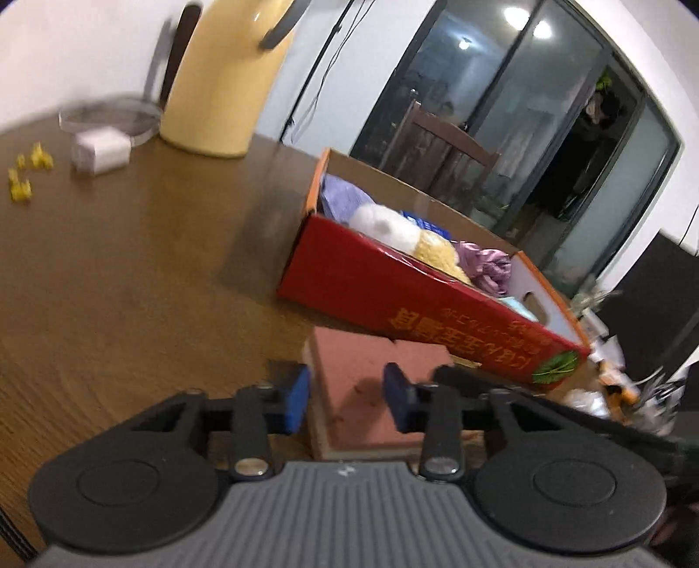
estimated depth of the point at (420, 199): 41 cm
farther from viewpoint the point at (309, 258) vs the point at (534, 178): the point at (534, 178)
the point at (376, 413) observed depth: 15 cm
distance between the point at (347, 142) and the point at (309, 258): 173 cm
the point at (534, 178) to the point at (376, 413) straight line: 224 cm
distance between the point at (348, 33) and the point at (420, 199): 155 cm
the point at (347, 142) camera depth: 172 cm
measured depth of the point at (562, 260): 218 cm
